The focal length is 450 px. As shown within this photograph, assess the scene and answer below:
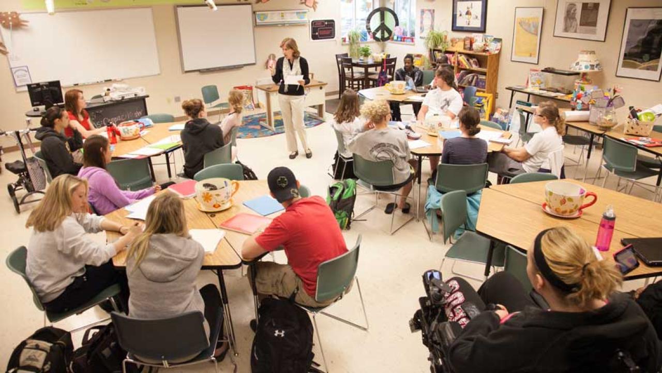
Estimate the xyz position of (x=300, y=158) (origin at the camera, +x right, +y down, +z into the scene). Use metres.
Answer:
(-0.44, -0.41, 6.49)

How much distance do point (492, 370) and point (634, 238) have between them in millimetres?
1550

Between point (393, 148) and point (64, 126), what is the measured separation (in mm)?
3226

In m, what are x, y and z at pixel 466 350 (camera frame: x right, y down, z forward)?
(0.54, 0.65, 1.79)

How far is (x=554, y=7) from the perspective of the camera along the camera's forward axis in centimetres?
707

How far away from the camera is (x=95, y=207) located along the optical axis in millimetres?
3303

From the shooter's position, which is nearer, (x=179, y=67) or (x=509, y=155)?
(x=509, y=155)

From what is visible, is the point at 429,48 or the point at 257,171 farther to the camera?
the point at 429,48

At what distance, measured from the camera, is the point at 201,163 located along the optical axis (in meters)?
4.40

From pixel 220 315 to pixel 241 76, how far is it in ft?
23.3

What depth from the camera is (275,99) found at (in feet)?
25.5

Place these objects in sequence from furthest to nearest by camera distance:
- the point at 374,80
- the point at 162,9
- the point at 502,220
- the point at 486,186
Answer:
the point at 374,80 > the point at 162,9 > the point at 486,186 > the point at 502,220

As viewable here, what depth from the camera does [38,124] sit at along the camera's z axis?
23.6ft

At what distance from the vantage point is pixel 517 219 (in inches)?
114

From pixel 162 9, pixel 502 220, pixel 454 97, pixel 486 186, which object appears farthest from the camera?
pixel 162 9

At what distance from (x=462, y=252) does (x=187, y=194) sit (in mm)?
2045

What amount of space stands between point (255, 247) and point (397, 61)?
8787mm

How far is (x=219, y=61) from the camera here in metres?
8.62

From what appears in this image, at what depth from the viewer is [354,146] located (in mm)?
4332

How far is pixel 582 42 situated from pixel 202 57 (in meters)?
6.38

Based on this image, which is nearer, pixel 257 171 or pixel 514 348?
pixel 514 348

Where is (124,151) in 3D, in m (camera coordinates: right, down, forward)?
(-2.03, -0.34, 4.44)

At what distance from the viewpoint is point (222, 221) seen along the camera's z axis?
117 inches
